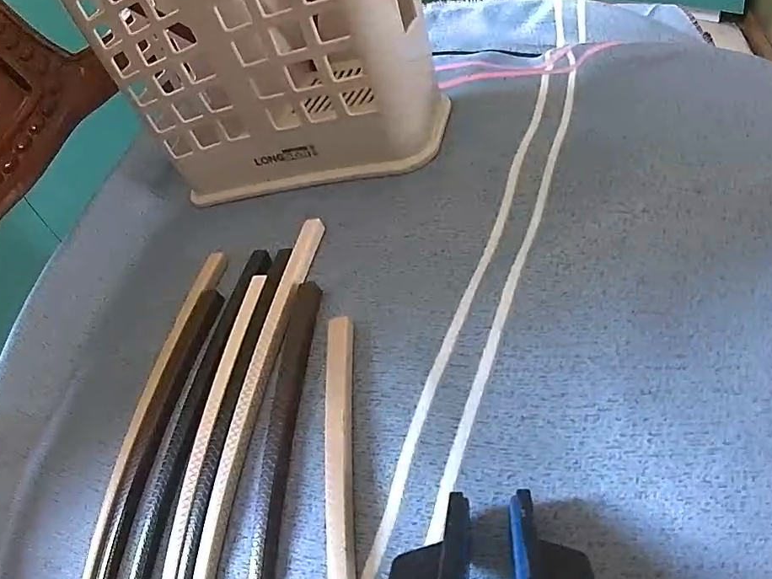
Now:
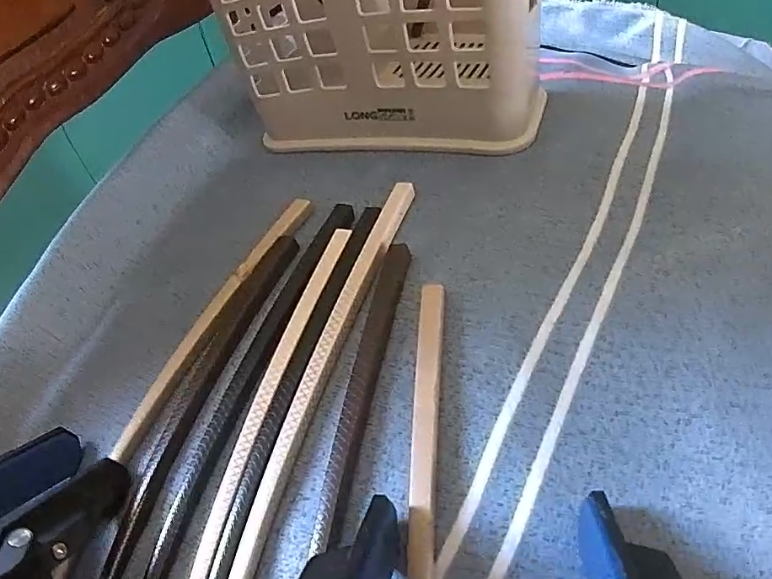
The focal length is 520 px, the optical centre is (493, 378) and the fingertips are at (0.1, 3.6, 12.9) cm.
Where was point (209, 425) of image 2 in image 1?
[158, 480]
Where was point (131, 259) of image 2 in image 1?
[84, 331]
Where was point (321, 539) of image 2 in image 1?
[256, 574]
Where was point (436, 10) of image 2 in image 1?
[310, 47]
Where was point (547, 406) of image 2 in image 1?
[453, 421]
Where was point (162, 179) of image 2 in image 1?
[103, 250]
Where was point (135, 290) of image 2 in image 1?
[91, 360]
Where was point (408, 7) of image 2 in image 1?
[284, 49]
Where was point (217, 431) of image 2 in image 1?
[165, 484]
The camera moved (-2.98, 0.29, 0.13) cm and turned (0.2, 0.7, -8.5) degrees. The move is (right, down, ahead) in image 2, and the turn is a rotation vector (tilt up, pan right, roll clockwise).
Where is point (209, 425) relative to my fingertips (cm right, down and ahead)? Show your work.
Match in image 1: (158, 480)
Lens distortion: too large to triangulate
Depth by eye: about 14.1 cm
Right of the camera: about -8.6 cm
Down from the camera: about 1.4 cm
From the fingertips = (right, down, depth) - fingertips = (-8.6, 1.4, 14.1) - (0.1, 3.6, 12.9) = (-8.7, -2.2, 1.2) cm
Is that point where the fingertips would close? no
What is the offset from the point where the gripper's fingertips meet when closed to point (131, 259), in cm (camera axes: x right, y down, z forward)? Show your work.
Match in image 1: (84, 331)
Lens distortion: too large to triangulate
Depth by eye: about 18.7 cm
Right of the camera: about -16.2 cm
Down from the camera: about -5.3 cm
From the fingertips = (right, down, depth) - fingertips = (-16.2, -5.3, 18.7) - (0.1, 3.6, 12.9) = (-16.3, -8.9, 5.8) cm
Is that point where the fingertips would close? no
